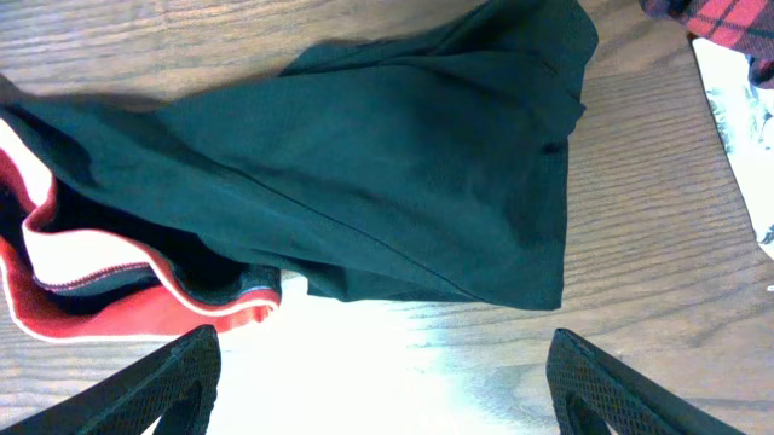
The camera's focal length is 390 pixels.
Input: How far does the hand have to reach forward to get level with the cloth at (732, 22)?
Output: 16.0 cm
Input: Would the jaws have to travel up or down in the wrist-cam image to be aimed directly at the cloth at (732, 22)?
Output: up
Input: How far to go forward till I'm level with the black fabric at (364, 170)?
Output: 15.3 cm
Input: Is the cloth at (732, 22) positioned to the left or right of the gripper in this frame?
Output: right
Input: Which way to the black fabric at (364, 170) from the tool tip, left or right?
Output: left
